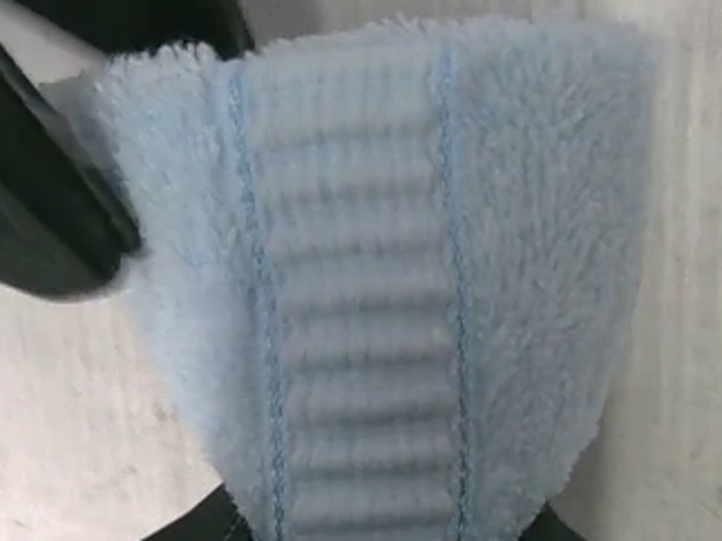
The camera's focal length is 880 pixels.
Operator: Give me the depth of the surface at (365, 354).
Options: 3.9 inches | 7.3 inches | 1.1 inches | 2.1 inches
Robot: 3.9 inches
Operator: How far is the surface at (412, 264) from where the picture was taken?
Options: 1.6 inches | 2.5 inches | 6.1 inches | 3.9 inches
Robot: 3.9 inches
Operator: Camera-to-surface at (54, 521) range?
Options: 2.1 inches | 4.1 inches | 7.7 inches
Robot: 7.7 inches
